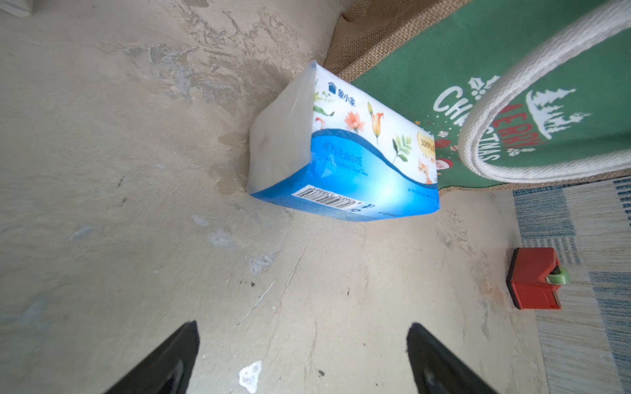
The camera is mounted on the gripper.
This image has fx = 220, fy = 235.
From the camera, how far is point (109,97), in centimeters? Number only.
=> 13.6
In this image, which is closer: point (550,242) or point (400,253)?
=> point (400,253)
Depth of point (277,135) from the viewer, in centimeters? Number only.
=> 13.9
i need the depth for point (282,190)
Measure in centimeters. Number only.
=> 13.5
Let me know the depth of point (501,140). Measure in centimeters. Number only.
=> 20.1
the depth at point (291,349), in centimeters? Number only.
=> 17.1
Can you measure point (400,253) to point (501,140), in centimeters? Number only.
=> 14.7
